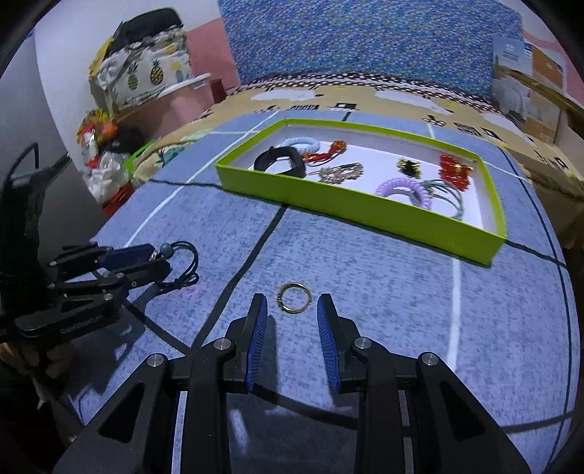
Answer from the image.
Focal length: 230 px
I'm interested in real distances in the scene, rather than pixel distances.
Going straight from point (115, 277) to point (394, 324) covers 0.192 metres.
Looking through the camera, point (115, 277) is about 0.125 metres away.
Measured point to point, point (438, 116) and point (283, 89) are 0.727 metres apart.
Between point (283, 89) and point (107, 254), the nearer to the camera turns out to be point (107, 254).
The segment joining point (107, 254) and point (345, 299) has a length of 0.200 metres.
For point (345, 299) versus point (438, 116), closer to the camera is point (345, 299).
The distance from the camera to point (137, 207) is 0.254 metres.
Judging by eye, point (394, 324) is 0.122 metres from the camera.
